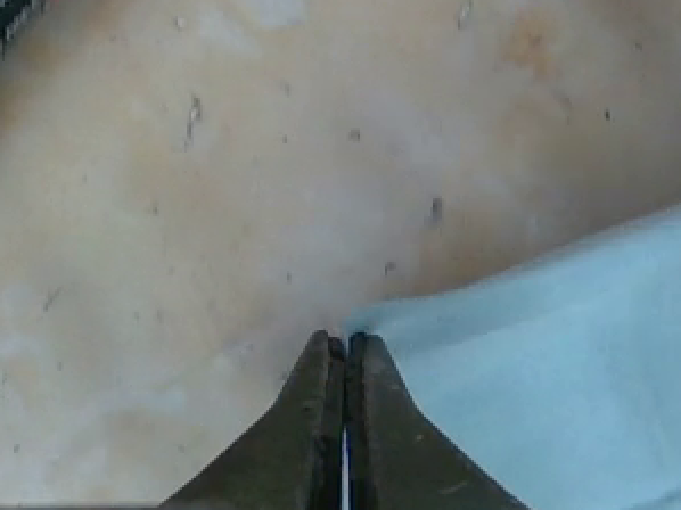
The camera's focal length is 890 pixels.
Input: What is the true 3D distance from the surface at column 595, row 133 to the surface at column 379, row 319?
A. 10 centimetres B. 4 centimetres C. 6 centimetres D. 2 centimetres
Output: C
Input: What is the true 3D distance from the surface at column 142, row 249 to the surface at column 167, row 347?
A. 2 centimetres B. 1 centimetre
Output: A
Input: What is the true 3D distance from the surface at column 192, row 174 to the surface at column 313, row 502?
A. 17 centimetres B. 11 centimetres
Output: B
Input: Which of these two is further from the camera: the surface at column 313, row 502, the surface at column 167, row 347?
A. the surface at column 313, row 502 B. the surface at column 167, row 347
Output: B
